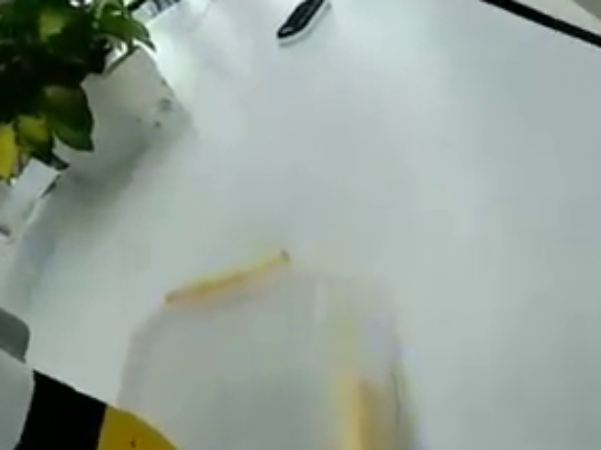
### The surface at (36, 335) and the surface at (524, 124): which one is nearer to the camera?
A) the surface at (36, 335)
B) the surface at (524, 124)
B)

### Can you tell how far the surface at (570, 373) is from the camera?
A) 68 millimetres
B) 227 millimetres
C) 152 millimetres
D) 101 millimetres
C)

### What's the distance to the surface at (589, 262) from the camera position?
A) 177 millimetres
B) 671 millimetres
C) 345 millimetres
A)

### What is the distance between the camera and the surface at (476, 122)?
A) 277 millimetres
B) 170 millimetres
A)

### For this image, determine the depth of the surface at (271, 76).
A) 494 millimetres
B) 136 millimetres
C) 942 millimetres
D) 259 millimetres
A)

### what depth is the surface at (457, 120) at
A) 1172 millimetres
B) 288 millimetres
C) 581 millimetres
B)

